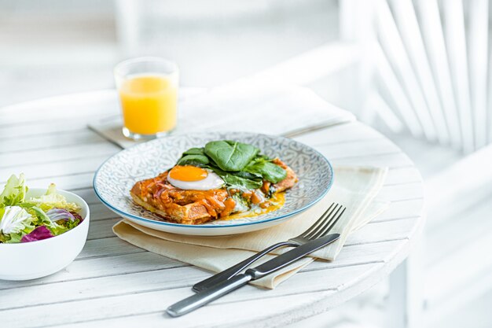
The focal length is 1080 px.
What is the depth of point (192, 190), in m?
1.163
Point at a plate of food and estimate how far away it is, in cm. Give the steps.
Pixel: (214, 182)
Endpoints: (93, 186), (332, 177)
Apparent size = sqrt((332 - 93)^2 + (186 - 177)^2) = 239 px
Actual size: about 26.5 cm
Depth = focal length * actual size / apparent size = 1080 * 26.5 / 239 = 119.7 cm
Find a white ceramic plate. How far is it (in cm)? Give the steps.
Pixel: (171, 151)
Endpoints: (93, 182), (332, 177)
Apparent size = sqrt((332 - 93)^2 + (182 - 177)^2) = 239 px
Actual size: about 27.8 cm
Depth = focal length * actual size / apparent size = 1080 * 27.8 / 239 = 125.6 cm
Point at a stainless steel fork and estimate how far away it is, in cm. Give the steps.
Pixel: (295, 242)
Endpoints: (194, 289), (345, 208)
Apparent size = sqrt((345 - 194)^2 + (289 - 208)^2) = 171 px
Actual size: about 18.3 cm
Depth = focal length * actual size / apparent size = 1080 * 18.3 / 171 = 115.6 cm
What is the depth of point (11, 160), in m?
1.390
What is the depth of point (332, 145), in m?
1.398
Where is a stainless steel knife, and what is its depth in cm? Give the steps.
Pixel: (249, 276)
Endpoints: (169, 314), (339, 235)
Apparent size = sqrt((339 - 169)^2 + (314 - 235)^2) = 187 px
Actual size: about 18.4 cm
Depth = focal length * actual size / apparent size = 1080 * 18.4 / 187 = 106.3 cm
